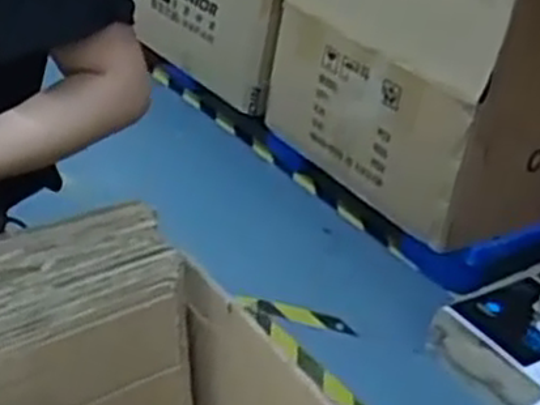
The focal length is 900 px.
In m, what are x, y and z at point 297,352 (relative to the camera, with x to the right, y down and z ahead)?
(0.040, 0.266, 1.677)

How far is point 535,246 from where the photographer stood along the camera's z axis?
186.7cm

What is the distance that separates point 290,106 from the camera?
2031 millimetres

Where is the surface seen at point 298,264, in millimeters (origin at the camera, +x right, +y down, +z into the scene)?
(50, 124, 1897)

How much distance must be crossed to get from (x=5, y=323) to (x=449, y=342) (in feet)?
3.84

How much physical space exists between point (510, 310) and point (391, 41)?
20.70 inches

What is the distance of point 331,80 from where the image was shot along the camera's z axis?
6.070ft

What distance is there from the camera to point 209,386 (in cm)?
80.4

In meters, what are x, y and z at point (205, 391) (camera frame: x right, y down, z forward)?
(-0.059, 0.164, 0.803)

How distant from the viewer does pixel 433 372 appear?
166.4 centimetres

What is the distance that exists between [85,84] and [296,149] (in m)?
1.42

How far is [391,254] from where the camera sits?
1.97 meters

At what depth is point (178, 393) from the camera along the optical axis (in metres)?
0.75

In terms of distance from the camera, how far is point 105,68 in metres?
0.71

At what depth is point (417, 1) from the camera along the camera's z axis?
5.366 ft

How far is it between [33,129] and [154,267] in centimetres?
14.7
